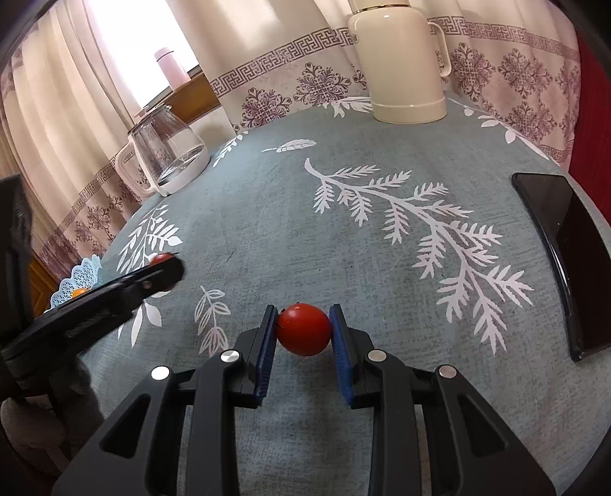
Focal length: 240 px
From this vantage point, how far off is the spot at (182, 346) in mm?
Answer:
162
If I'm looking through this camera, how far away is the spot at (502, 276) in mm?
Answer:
105
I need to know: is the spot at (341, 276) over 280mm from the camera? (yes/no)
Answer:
no
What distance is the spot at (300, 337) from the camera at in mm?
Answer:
106
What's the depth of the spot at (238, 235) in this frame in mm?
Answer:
233
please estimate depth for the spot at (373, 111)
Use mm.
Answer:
320
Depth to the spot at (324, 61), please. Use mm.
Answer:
402
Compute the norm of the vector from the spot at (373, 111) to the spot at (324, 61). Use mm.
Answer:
229
